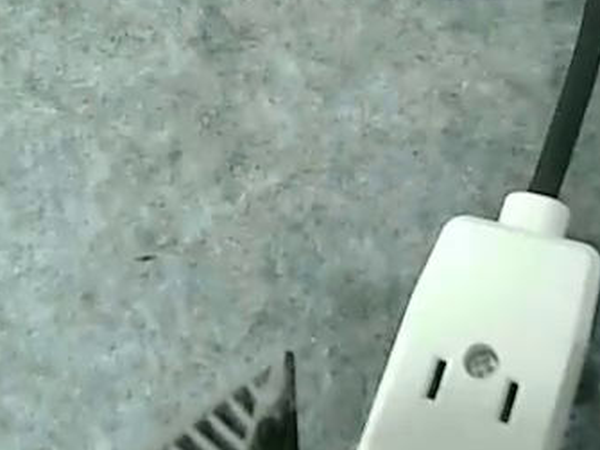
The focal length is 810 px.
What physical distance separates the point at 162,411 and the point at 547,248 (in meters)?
0.08

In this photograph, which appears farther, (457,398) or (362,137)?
(362,137)

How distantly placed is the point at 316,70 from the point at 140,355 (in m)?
0.07

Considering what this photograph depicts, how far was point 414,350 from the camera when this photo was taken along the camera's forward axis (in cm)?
12.7

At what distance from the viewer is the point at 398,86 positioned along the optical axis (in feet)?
0.54

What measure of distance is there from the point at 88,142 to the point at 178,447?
0.314ft

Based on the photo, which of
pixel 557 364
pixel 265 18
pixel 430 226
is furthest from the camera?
pixel 265 18

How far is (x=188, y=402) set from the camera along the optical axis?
0.16 metres

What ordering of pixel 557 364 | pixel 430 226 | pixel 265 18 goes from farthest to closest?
pixel 265 18 → pixel 430 226 → pixel 557 364

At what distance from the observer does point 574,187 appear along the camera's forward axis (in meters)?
0.15

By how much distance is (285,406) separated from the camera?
0.11 meters

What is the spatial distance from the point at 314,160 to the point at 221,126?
0.87 inches

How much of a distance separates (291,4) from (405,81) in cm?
3.2

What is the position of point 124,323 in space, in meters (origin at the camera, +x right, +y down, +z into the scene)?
(-0.035, 0.020, 0.167)

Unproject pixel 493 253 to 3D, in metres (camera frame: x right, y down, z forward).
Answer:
(0.031, 0.005, 0.128)

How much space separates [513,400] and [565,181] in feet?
0.16

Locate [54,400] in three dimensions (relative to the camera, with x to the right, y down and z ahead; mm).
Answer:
(-49, 35, 167)

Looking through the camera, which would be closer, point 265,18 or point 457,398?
point 457,398

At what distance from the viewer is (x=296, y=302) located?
6.21 inches

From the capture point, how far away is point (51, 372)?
0.555 ft

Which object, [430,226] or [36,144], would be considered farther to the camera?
[36,144]

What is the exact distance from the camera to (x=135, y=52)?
0.18 meters

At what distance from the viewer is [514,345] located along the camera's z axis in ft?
0.40
